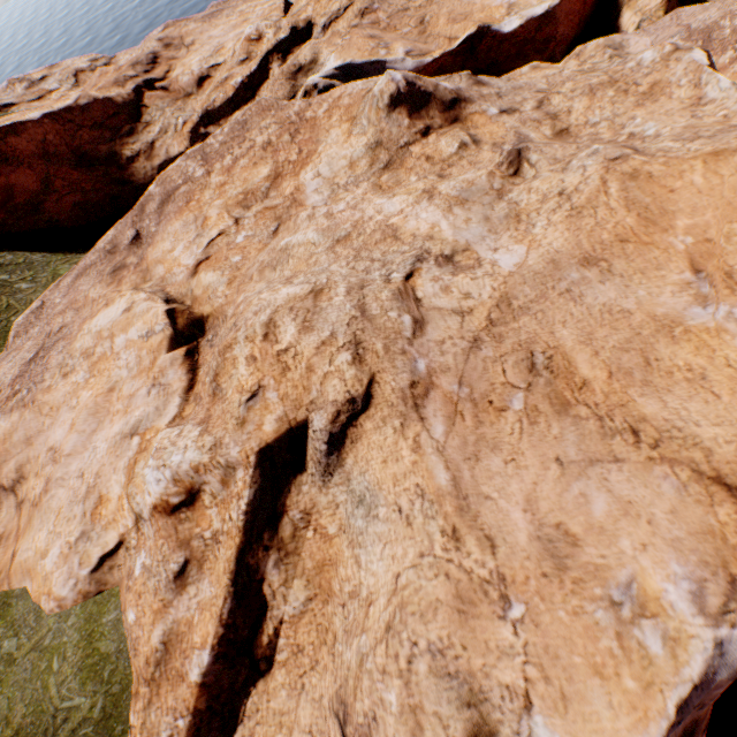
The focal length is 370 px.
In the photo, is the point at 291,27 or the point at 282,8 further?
the point at 282,8

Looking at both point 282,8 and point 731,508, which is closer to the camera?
point 731,508

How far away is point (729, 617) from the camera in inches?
331

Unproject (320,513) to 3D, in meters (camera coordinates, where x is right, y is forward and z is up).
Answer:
(-1.67, 12.88, -5.05)

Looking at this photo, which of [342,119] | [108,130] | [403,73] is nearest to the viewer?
[403,73]

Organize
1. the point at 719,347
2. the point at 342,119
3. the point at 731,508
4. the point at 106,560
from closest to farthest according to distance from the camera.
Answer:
1. the point at 731,508
2. the point at 719,347
3. the point at 106,560
4. the point at 342,119

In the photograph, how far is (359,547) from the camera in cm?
1169

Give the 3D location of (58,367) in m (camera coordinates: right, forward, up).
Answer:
(-16.12, 19.14, 0.03)

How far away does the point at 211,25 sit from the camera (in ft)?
143

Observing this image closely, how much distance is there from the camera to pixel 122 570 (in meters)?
14.0

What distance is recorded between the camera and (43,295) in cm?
2353

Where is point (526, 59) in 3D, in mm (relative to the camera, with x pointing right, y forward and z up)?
(13065, 30406, 25513)

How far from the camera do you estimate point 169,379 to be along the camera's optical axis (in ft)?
55.2

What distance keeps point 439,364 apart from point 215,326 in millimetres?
11993

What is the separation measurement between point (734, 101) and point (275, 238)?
72.6 ft

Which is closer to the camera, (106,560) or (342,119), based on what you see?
(106,560)

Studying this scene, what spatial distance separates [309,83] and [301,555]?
29.6 m

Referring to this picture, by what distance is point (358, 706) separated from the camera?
918 cm

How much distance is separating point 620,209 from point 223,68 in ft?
134

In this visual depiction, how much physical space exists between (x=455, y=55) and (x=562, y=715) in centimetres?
3728

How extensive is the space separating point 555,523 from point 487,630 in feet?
10.6

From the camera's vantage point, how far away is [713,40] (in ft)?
76.0

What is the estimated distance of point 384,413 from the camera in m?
12.5
